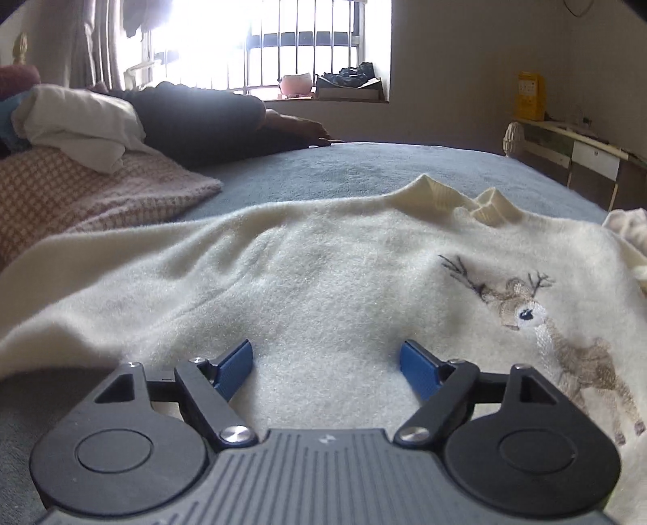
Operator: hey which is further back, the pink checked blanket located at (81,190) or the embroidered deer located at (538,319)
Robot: The pink checked blanket is further.
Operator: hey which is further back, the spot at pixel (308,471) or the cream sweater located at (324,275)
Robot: The cream sweater located at (324,275) is further.
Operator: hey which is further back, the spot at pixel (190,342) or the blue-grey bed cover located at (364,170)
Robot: The blue-grey bed cover located at (364,170) is further.
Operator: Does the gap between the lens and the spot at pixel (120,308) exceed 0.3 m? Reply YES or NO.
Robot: NO.
